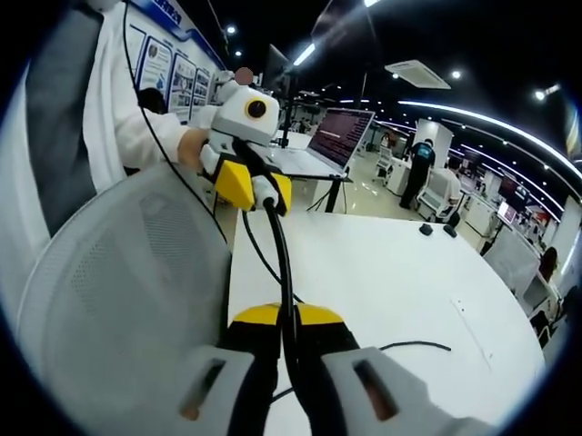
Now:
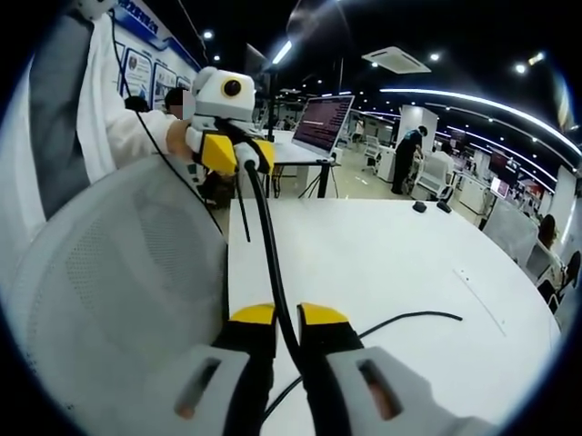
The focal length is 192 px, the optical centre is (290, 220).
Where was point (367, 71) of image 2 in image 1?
[388, 81]
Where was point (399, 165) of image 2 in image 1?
[412, 182]
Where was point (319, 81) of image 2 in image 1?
[339, 87]
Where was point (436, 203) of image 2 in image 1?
[442, 226]
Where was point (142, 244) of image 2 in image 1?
[147, 256]
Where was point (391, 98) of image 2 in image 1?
[408, 111]
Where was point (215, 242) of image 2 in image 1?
[219, 250]
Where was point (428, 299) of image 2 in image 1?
[422, 328]
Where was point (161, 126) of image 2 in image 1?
[173, 134]
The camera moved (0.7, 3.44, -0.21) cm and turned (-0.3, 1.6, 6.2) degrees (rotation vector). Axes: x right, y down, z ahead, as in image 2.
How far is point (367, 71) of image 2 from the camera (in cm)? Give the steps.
Match in image 1: (388, 81)
Lens distortion: too large to triangulate
Estimated depth ≈ 316.4 cm
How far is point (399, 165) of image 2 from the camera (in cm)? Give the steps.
Match in image 1: (412, 182)
Lens distortion: too large to triangulate
Estimated depth ≈ 297.2 cm
